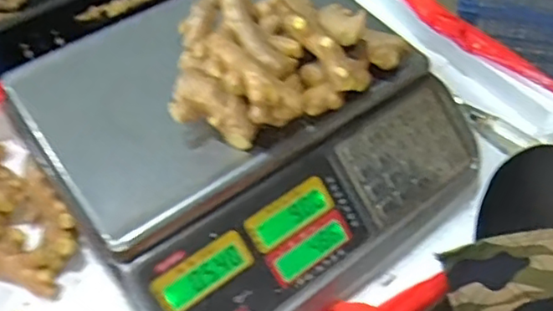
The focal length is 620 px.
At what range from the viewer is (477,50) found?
65.8 cm

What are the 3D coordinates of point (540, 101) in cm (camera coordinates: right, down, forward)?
(27.7, -5.6, 61.8)

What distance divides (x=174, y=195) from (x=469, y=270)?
226 mm

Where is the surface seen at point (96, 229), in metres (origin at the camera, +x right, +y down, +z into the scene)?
(-0.131, 0.054, 0.486)

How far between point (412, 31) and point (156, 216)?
402 mm

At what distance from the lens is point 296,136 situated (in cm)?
51.8

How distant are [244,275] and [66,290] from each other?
174 millimetres

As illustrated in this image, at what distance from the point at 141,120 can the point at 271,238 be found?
0.15 metres

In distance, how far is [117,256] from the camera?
47.9 cm

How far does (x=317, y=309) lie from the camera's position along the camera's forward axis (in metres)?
0.52

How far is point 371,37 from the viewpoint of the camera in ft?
1.78

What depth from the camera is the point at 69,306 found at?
573 millimetres

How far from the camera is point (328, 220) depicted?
52.9cm

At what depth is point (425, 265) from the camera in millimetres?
567

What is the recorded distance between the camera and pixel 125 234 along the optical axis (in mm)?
475

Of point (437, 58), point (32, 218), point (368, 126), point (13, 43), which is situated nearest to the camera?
point (368, 126)

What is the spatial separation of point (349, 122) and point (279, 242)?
0.12m

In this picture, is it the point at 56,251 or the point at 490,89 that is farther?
the point at 490,89

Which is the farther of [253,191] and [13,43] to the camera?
[13,43]

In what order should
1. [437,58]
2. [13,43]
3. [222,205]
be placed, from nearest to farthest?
[222,205] → [437,58] → [13,43]

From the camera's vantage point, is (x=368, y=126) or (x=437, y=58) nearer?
(x=368, y=126)

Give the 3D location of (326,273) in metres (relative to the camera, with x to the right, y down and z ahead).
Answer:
(0.043, 0.100, 0.527)

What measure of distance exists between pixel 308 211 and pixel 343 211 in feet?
0.10
